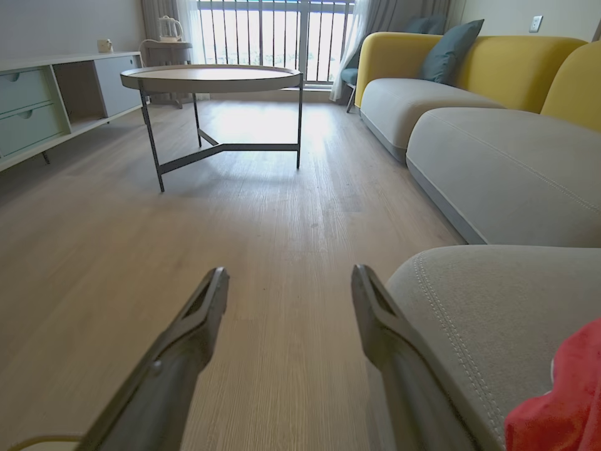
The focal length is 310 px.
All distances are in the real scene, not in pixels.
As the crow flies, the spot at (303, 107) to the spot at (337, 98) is 45 cm.
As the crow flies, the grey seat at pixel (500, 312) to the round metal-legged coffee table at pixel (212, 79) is 114 cm.
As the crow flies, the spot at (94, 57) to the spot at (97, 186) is 85 cm.
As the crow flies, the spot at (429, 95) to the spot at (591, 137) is 81 cm.
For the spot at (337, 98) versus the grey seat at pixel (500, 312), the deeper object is the spot at (337, 98).
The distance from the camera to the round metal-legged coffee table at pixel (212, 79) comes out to 112 cm.
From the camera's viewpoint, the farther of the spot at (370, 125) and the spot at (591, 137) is the spot at (370, 125).
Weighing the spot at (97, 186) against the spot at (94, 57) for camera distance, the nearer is the spot at (97, 186).
